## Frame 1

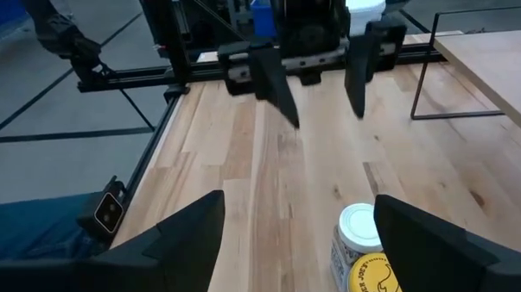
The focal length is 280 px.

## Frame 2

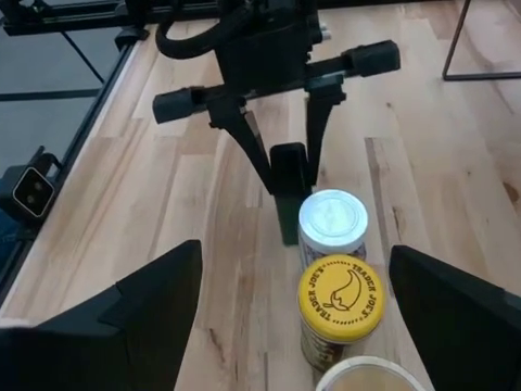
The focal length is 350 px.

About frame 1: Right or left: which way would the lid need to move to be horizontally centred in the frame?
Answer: Left
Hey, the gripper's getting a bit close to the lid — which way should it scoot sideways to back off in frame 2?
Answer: Left
